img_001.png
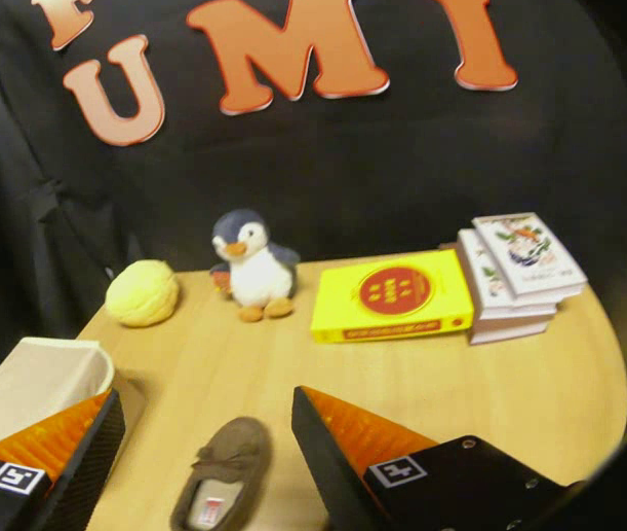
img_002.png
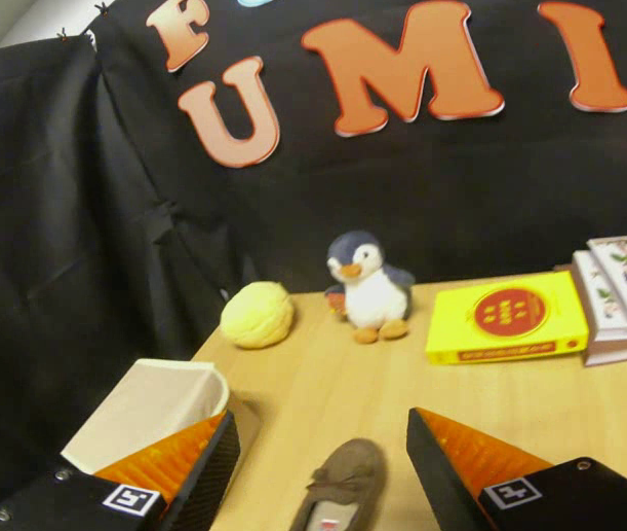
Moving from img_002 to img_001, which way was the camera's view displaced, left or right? Right
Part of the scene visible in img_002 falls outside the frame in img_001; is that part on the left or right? Left
